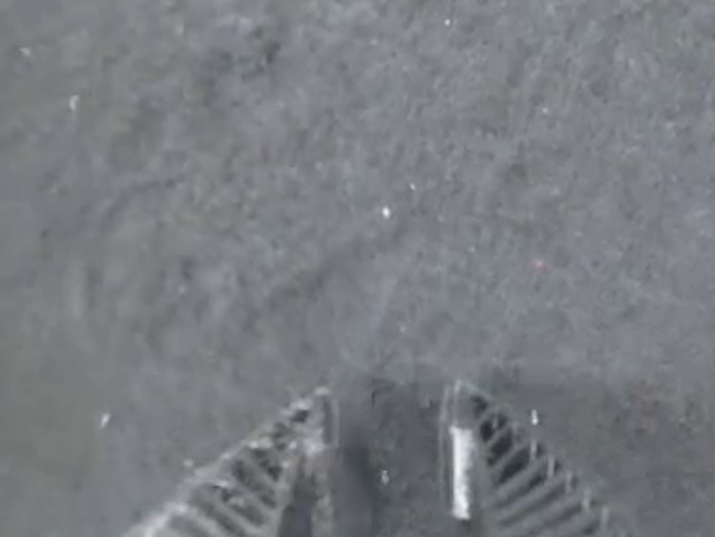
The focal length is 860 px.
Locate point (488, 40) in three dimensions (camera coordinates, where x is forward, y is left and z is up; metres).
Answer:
(0.125, -0.019, 0.033)

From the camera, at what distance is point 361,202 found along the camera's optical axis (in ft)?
0.417

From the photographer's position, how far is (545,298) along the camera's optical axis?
125mm

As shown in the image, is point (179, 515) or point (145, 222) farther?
point (145, 222)

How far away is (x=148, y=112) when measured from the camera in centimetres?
12.9

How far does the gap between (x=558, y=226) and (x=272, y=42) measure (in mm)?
49

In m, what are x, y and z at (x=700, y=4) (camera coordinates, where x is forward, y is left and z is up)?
(0.123, -0.049, 0.038)

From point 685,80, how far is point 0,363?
10.9cm

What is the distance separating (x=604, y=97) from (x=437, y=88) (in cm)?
2.4

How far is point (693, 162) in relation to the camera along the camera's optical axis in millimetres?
123

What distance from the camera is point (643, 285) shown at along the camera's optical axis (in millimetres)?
124

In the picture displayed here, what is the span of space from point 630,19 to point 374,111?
39mm

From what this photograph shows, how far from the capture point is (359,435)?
0.128 m

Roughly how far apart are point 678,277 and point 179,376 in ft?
0.247

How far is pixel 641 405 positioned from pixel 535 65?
5.2cm

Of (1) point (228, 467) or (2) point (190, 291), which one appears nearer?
(1) point (228, 467)

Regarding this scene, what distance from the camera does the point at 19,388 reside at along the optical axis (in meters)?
0.131

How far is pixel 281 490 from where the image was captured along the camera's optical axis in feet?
0.340

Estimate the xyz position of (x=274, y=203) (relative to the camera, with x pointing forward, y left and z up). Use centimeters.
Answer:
(12.8, 1.2, 0.9)

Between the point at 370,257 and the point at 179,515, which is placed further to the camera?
the point at 370,257

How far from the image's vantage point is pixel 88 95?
0.130m
